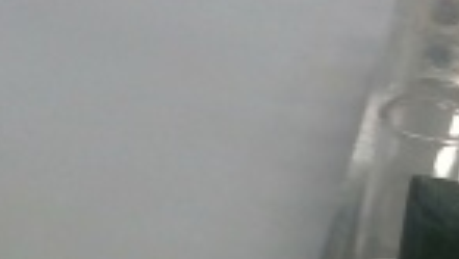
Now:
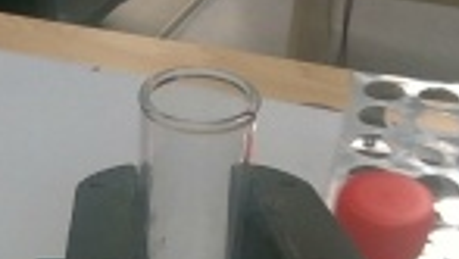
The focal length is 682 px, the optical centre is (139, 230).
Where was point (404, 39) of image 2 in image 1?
out of view
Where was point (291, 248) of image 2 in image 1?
on the gripper
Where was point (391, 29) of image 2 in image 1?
out of view
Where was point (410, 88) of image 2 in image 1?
out of view
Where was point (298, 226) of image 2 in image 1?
on the gripper
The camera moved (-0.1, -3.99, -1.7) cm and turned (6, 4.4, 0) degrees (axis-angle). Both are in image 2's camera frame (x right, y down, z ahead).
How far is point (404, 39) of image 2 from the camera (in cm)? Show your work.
Same point in image 1: out of view, so can't triangulate
Depth by eye ≈ 204.4 cm
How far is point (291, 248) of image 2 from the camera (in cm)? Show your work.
Same point in image 1: it moves with the camera, so can't triangulate
Depth by eye ≈ 8.0 cm
